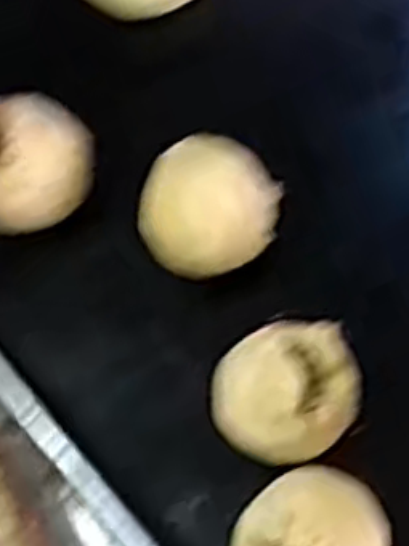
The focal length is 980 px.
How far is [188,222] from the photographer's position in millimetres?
582

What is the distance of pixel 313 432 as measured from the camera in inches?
20.91

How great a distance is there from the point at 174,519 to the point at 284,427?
0.095 m

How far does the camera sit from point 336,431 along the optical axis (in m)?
0.540

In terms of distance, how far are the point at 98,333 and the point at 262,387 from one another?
0.473ft

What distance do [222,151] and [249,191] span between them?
3.0 cm

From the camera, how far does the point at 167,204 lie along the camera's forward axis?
0.590m

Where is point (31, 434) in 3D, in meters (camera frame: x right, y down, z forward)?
(-0.096, 0.089, 0.545)

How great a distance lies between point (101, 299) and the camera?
0.648m

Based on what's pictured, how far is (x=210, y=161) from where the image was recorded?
599 millimetres

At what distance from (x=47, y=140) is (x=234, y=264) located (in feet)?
0.442

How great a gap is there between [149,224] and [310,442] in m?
0.161

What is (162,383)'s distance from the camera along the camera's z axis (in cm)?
60.7

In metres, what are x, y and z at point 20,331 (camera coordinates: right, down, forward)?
(-0.115, 0.038, 0.629)

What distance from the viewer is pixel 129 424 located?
0.590 m

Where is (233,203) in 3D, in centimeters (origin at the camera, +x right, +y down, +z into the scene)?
(1.8, -4.0, 59.0)

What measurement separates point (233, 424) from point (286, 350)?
0.053 m

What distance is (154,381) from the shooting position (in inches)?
23.88
